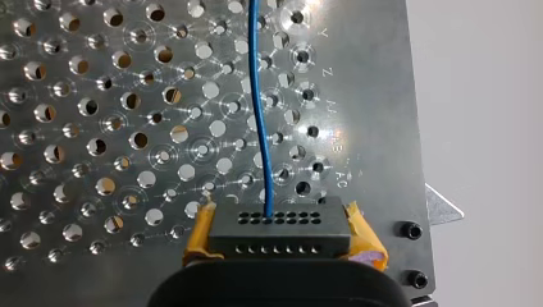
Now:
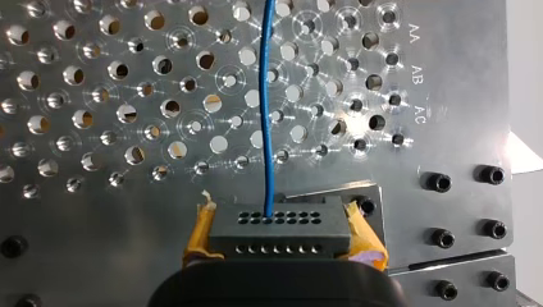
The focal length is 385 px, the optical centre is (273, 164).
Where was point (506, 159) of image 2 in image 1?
[423, 213]
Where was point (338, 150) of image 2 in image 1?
hidden
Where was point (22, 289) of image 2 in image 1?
out of view
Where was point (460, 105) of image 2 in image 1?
[378, 169]
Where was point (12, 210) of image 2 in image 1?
out of view
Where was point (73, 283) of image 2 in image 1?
out of view
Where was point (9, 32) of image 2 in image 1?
out of view
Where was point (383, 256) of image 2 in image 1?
on the gripper
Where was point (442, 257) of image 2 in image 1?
out of view
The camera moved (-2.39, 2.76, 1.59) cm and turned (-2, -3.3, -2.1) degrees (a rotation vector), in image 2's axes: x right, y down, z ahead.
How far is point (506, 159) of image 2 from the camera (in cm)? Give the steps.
Match in image 1: (423, 213)
Lens distortion: small
With the camera's turn undone = (423, 213) rotated by (2, 3.3, 2.1) degrees = (447, 206)
Disparity in x = 447 - 506 = -59 px
Pixels from centre = 447 - 273 = 174 px
Depth = (focal length * move right - pixels from centre * move ahead) / disparity = (385 * (-2.39) - 174 * 1.59) / (-59) = (-920.15 - 276.66) / (-59) = -1196.81 / (-59) = 20.3 cm
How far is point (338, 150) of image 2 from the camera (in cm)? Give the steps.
Match in image 1: hidden, so can't triangulate
Depth ≈ 19.5 cm
